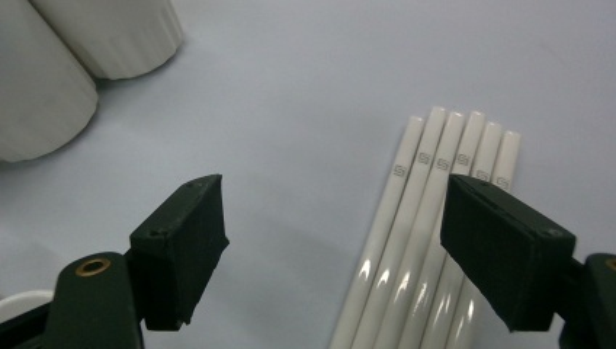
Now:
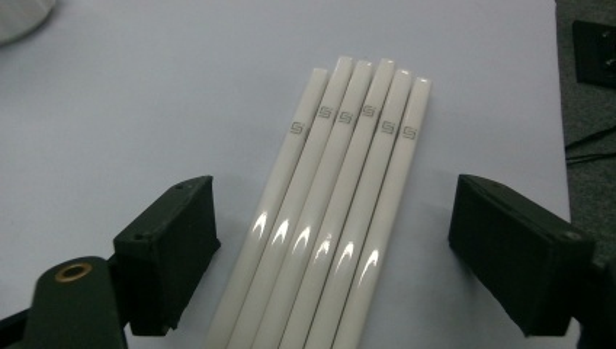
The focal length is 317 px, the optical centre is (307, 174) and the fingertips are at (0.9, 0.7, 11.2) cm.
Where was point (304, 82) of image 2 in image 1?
[401, 128]
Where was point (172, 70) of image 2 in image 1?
[281, 108]
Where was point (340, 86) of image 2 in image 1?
[435, 134]
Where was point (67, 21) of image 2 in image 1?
[190, 58]
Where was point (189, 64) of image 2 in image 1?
[297, 104]
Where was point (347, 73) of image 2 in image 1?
[441, 122]
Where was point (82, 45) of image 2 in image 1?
[202, 80]
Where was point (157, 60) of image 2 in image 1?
[268, 98]
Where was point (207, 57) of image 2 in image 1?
[312, 98]
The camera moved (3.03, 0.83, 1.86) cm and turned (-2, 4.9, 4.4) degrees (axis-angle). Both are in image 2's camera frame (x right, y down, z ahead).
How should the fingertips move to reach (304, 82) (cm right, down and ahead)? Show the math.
Same point in image 1: (401, 128)
Lens distortion: small
Corrected for the turn = (401, 128) rotated by (2, -4.9, -4.4) degrees = (369, 112)
Shift in x = 369 - 304 = 65 px
Pixels from centre = 369 - 307 = 62 px
Depth = (focal length * move right - pixels from centre * move ahead) / shift = (317 * 3.03 - 62 * 1.86) / 65 = (960.51 - 115.32) / 65 = 845.19 / 65 = 13.0 cm
Right of the camera = (x - centre x) * depth / focal length = (304 - 307) * 13.0 / 317 = -0.1 cm
Down from the camera = (y - centre y) * depth / focal length = (82 - 174) * 13.0 / 317 = -3.8 cm
From the fingertips = (right, down, depth) - fingertips = (-0.1, -3.8, 13.0) - (0.9, 0.7, 11.2) = (-1.0, -4.5, 1.8) cm
Between the fingers? no
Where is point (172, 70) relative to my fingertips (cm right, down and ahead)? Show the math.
Same point in image 1: (281, 108)
Lens distortion: small
Corrected for the turn = (281, 108) rotated by (2, -4.9, -4.4) degrees = (248, 99)
Shift in x = 248 - 172 = 76 px
Pixels from centre = 248 - 307 = -59 px
Depth = (focal length * move right - pixels from centre * move ahead) / shift = (317 * 3.03 - (-59) * 1.86) / 76 = (960.51 - (-109.74)) / 76 = 1070.25 / 76 = 14.1 cm
Right of the camera = (x - centre x) * depth / focal length = (172 - 307) * 14.1 / 317 = -6.0 cm
Down from the camera = (y - centre y) * depth / focal length = (70 - 174) * 14.1 / 317 = -4.6 cm
From the fingertips = (right, down, depth) - fingertips = (-6.0, -4.6, 14.1) - (0.9, 0.7, 11.2) = (-6.9, -5.3, 2.9) cm
Between the fingers? no
